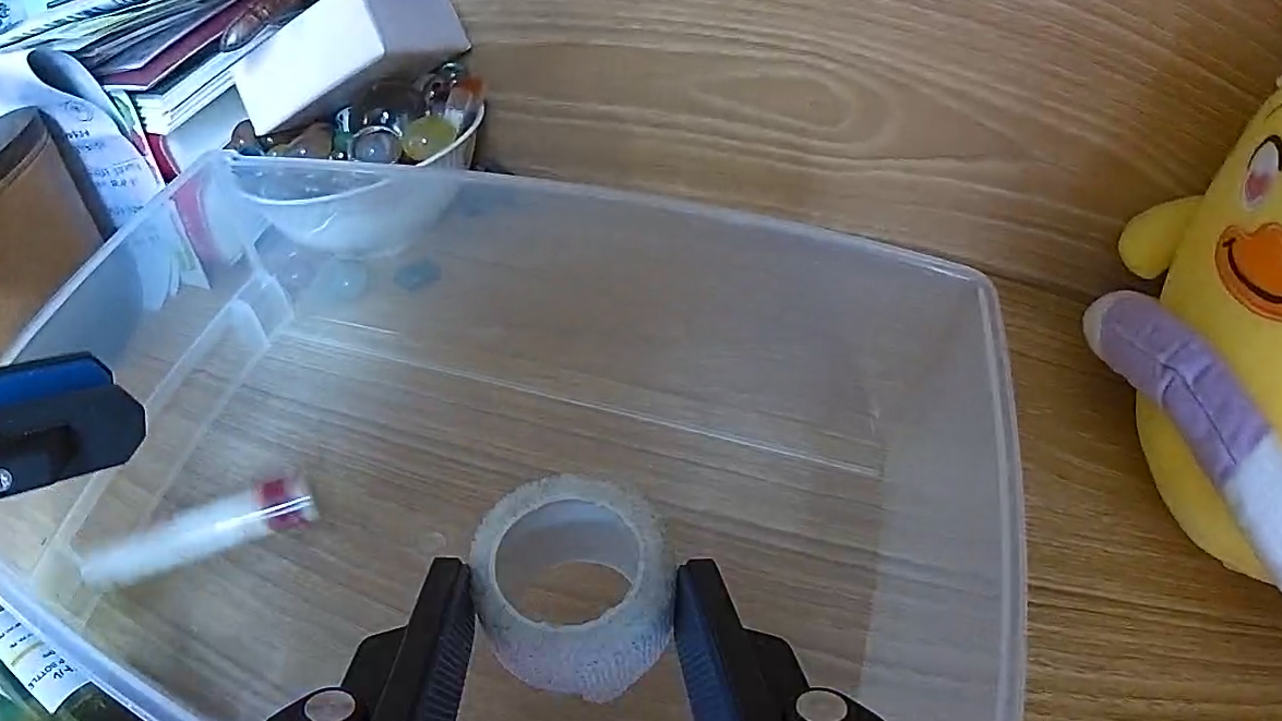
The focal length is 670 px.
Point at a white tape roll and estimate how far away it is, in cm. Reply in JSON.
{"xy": [553, 520], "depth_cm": 12.9}
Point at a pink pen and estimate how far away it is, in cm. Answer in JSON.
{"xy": [280, 506], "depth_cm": 20.3}
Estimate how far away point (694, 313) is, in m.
0.192
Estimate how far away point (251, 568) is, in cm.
19.0
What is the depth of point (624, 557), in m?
0.126
